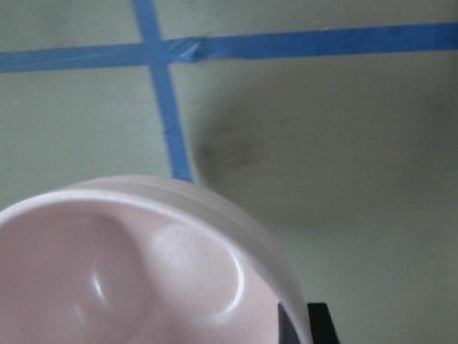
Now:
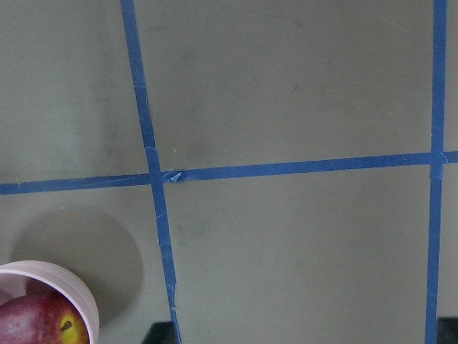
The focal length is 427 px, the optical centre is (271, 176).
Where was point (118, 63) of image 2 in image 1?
out of view
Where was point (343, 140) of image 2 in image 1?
out of view
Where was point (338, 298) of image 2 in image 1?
out of view
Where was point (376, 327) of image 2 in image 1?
out of view
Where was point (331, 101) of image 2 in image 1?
out of view
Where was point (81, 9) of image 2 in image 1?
out of view
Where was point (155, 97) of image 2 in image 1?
out of view
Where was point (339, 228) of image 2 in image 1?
out of view
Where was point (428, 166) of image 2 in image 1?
out of view
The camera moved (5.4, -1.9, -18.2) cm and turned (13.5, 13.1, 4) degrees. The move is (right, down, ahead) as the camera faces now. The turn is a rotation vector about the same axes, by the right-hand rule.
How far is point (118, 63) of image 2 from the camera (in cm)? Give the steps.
Match in image 1: out of view, so can't triangulate
Depth ≈ 33.2 cm
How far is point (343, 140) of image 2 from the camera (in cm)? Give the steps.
Match in image 1: out of view, so can't triangulate
Depth ≈ 34.7 cm
